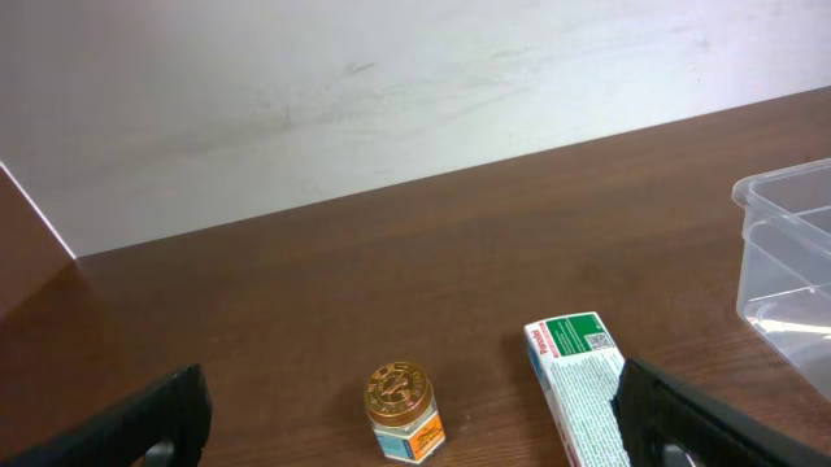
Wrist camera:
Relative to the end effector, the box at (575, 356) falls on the right.
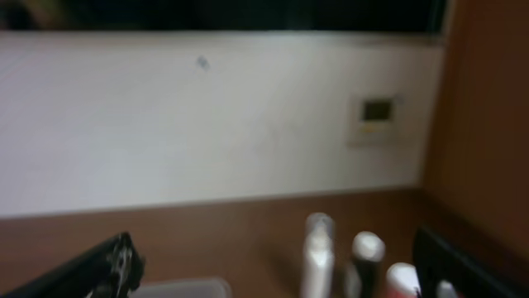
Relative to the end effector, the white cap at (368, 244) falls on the right.
